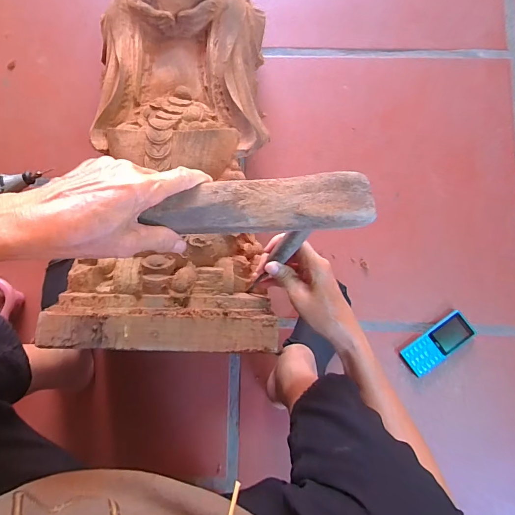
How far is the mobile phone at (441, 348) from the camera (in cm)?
61.7
